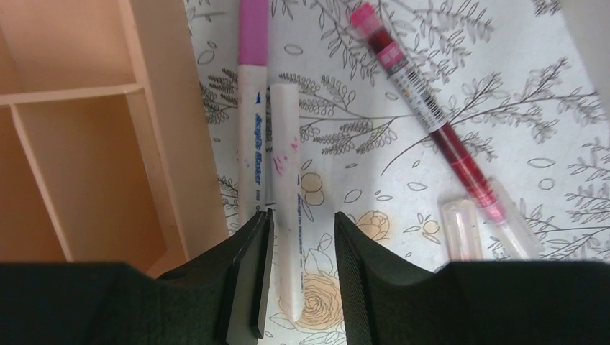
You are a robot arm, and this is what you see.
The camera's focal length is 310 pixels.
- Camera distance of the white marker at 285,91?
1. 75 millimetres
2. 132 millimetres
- 2.
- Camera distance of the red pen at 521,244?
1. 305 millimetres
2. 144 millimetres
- 2.
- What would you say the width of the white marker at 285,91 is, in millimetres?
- 12 millimetres
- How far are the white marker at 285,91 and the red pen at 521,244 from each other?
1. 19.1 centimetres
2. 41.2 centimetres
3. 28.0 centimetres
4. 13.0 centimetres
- 4.
